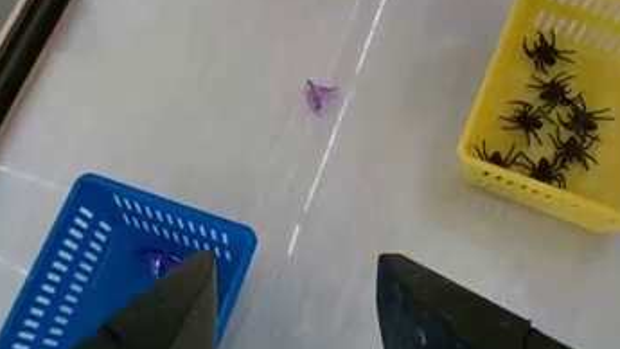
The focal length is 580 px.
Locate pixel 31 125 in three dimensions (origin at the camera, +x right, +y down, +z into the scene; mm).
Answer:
(-203, -36, 405)

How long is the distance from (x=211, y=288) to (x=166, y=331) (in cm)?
1.9

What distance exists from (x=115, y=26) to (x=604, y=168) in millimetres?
354

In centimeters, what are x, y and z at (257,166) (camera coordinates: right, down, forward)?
(-3.6, -0.5, 39.1)

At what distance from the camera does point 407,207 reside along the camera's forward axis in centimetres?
38.1

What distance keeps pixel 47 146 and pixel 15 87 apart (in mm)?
57

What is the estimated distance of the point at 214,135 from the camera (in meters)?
0.400

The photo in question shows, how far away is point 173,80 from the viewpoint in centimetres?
41.7

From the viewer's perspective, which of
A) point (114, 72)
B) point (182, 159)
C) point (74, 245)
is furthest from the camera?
point (114, 72)

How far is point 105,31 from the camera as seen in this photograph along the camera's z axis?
0.433 metres

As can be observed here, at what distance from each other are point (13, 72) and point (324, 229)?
0.254 meters

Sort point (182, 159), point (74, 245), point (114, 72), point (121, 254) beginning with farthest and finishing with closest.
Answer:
point (114, 72) > point (182, 159) > point (121, 254) > point (74, 245)

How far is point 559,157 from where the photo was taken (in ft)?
1.270

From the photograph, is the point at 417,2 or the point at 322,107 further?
the point at 417,2

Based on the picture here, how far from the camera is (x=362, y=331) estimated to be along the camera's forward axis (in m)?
0.353

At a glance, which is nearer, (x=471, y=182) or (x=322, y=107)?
(x=471, y=182)

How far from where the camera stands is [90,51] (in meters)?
0.427

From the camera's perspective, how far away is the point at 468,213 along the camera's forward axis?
14.92 inches

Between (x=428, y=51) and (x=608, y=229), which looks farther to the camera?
(x=428, y=51)

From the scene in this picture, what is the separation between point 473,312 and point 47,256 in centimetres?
28.7

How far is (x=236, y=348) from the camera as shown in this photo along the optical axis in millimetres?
349

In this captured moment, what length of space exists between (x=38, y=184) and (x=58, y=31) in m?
0.127

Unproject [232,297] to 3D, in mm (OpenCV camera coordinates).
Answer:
(-42, 66, 308)
